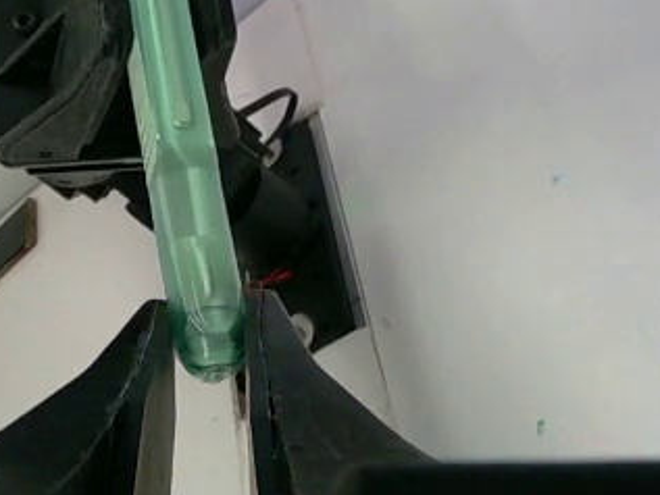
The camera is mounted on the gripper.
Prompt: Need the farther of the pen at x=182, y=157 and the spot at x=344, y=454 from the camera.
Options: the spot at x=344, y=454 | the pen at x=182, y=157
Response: the pen at x=182, y=157

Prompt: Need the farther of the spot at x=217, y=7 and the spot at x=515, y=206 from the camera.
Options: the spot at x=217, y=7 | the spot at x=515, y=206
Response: the spot at x=515, y=206

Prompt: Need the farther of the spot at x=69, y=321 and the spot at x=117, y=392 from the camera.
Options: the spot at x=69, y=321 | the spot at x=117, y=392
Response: the spot at x=69, y=321

